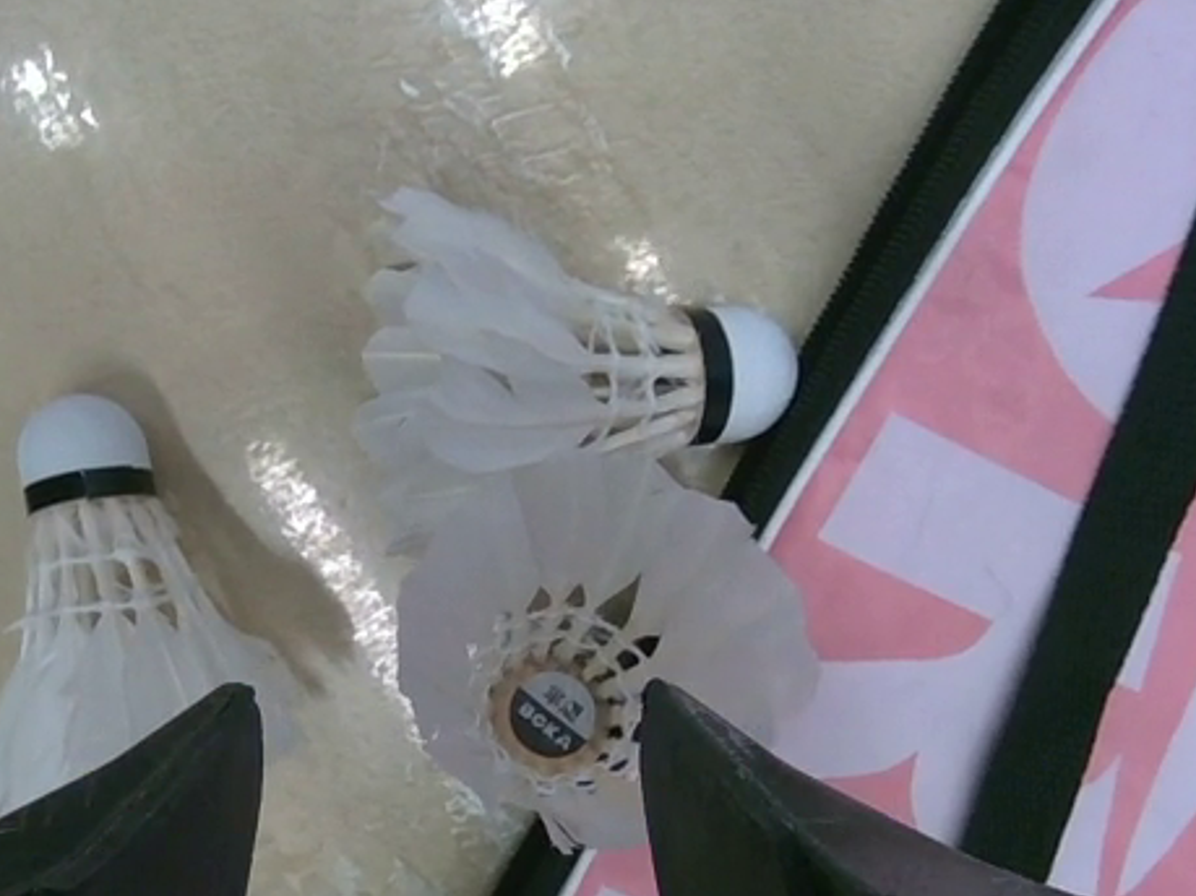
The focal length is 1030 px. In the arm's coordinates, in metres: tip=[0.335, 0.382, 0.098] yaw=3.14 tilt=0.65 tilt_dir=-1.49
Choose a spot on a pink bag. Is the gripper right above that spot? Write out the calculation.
Pink bag: pixel (1064, 589)
Where the gripper would land: (458, 658)
Gap right in the image: about 0.115 m
Gap up in the image: about 0.004 m
Image right, in the arm's axes = (cos(yaw), sin(yaw)) = (cos(3.14), sin(3.14)) = (-1.000, 0.002)
Image up, in the arm's axes = (-sin(yaw), cos(yaw)) = (-0.002, -1.000)
Move = gap right * image right + gap up * image up = 0.115 * (-1.000, 0.002) + 0.004 * (-0.002, -1.000) = (-0.115, -0.004) m
Goal = tip + move = (0.335, 0.382) + (-0.115, -0.004) = (0.220, 0.378) m
Distance to move = sqrt((-0.115)^2 + (-0.004)^2) = 0.115 m
Lined up (within 0.02 m)? 0.115 >= 0.02, so no
